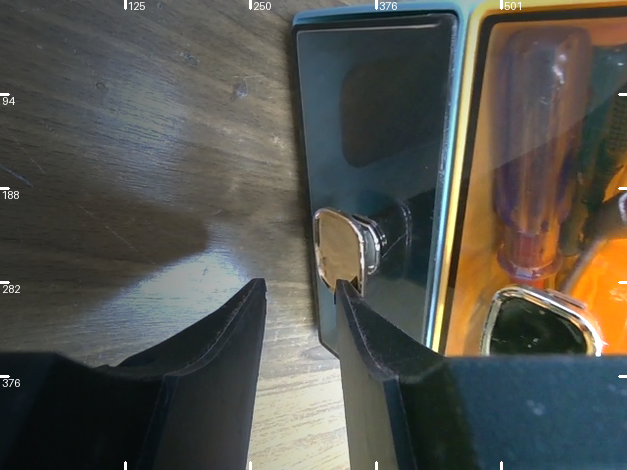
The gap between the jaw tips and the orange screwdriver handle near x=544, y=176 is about 9.0 cm.
